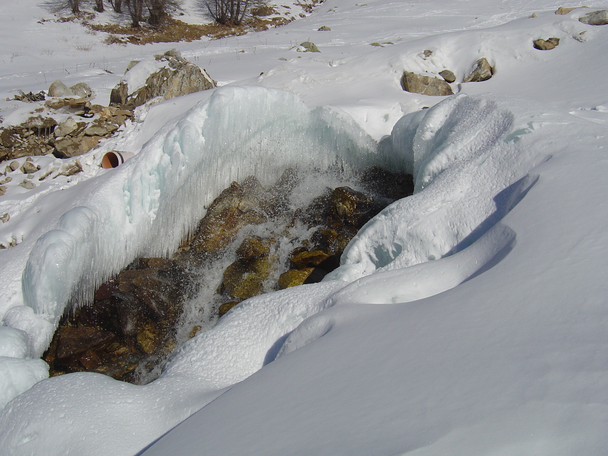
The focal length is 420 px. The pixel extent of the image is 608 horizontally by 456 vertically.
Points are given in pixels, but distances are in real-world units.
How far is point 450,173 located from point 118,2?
55.7 feet

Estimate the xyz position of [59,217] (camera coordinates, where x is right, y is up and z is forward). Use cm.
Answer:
(-256, 11, 436)

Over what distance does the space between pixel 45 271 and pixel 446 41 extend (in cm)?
632

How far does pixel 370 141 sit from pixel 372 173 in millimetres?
438

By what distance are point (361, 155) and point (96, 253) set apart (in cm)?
329

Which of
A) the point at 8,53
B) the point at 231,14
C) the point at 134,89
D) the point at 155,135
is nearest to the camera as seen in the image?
the point at 155,135

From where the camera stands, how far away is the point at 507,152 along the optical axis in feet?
10.5

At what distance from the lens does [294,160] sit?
5.48 metres

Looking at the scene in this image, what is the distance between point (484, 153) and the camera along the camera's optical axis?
3.35 metres

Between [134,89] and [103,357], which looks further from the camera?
[134,89]

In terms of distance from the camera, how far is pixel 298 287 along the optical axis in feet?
9.48

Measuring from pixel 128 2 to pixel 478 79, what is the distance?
49.4 feet

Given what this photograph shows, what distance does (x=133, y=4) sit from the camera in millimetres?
15843

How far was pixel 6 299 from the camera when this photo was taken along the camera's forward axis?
395cm

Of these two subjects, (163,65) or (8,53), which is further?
(8,53)

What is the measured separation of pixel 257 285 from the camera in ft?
15.1

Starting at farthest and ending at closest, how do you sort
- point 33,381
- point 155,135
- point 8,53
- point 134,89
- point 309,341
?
1. point 8,53
2. point 134,89
3. point 155,135
4. point 33,381
5. point 309,341

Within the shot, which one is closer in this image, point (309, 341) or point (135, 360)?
point (309, 341)

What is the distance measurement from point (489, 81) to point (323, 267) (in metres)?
3.56

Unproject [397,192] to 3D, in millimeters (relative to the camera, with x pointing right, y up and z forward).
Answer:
(1173, 443, 5243)

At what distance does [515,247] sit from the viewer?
2.13 m

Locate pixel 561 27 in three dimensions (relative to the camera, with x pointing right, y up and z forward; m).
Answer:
(3.69, 2.87, 6.01)

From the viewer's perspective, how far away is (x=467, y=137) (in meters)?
3.64
